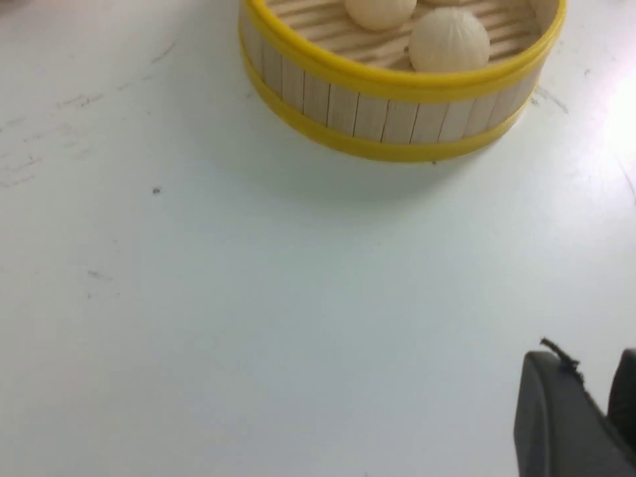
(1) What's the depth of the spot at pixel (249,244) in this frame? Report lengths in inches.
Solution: around 13.8 inches
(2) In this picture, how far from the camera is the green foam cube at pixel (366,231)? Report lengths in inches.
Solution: no green foam cube in this image
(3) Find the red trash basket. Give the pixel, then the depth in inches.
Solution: no red trash basket visible
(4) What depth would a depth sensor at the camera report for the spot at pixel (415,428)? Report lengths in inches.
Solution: around 11.7 inches
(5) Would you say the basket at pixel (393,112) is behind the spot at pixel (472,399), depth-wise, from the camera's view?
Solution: yes
